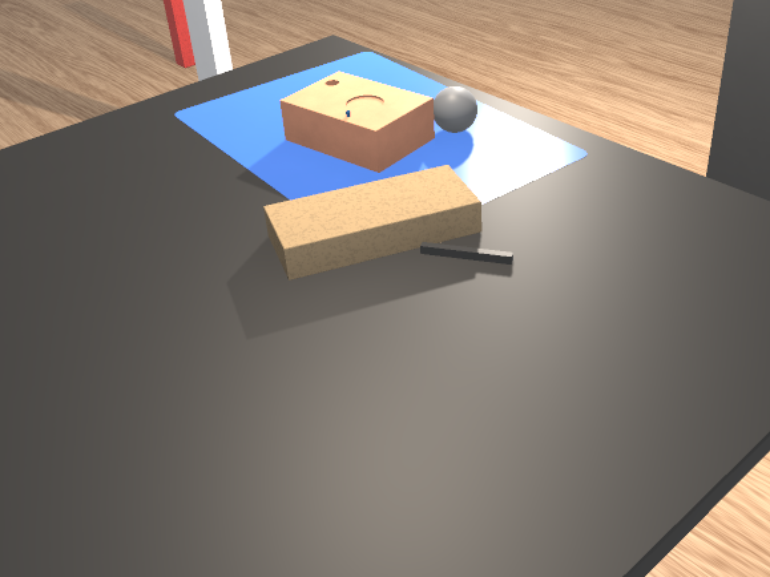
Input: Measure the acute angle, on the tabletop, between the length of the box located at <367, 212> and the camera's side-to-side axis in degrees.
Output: 19°
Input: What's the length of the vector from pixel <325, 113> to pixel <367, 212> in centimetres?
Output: 24.4 centimetres
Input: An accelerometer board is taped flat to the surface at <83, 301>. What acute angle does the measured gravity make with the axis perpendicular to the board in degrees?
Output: 0°
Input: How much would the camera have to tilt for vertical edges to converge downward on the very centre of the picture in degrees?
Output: 54°
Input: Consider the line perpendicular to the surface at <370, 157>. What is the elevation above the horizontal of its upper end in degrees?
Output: 0°
